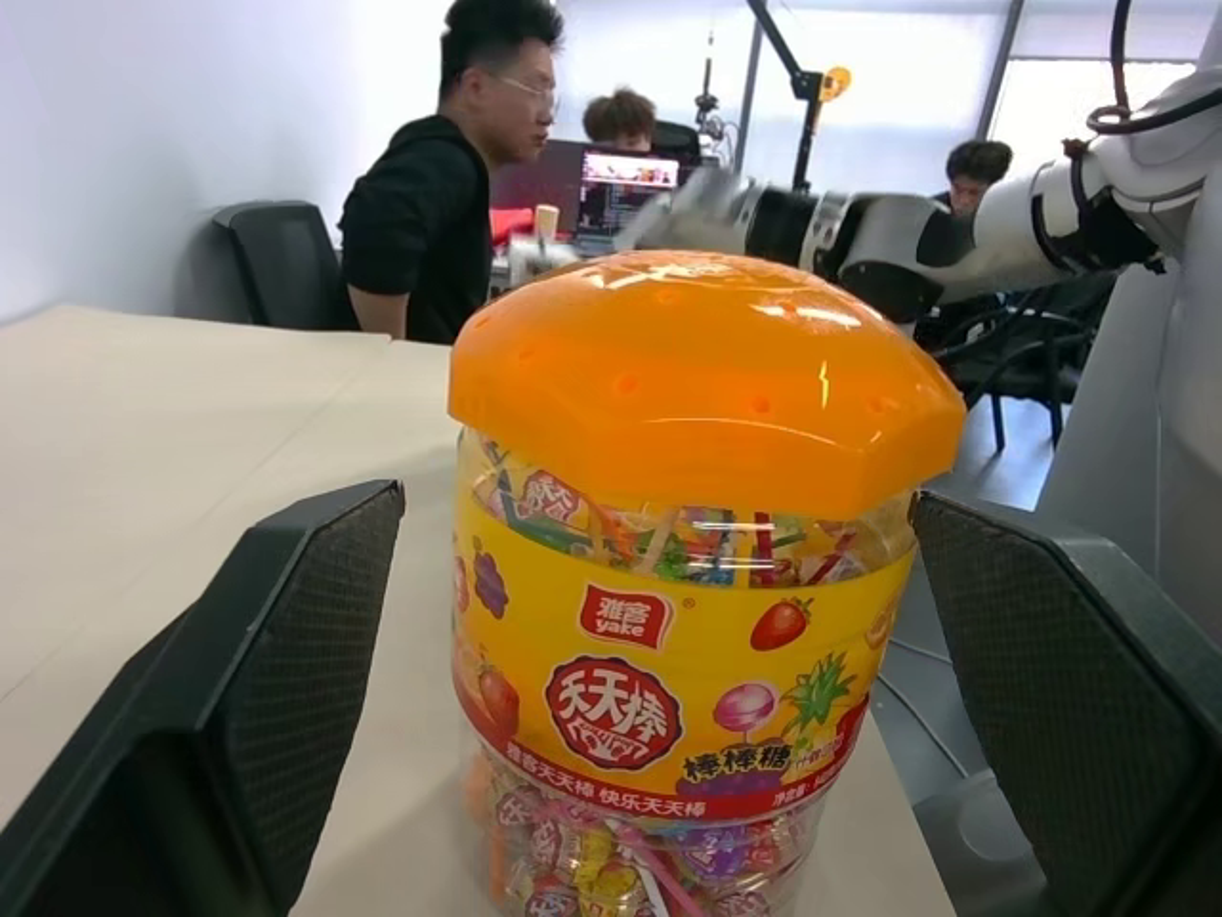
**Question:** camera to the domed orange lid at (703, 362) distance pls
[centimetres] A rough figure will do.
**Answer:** Roughly 16 centimetres.

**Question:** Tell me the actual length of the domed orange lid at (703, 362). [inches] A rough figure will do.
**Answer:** Roughly 5 inches.

